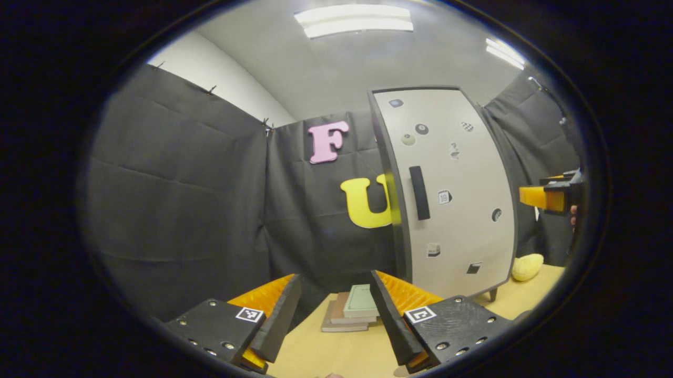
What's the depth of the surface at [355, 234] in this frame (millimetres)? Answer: approx. 936 mm
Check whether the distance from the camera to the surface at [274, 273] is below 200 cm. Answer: yes
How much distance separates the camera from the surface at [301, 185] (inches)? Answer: approx. 43.0 in
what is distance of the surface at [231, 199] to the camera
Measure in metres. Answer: approx. 0.832 m
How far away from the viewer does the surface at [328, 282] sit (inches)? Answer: approx. 35.4 in
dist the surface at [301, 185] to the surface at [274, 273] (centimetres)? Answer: approx. 71.5 cm
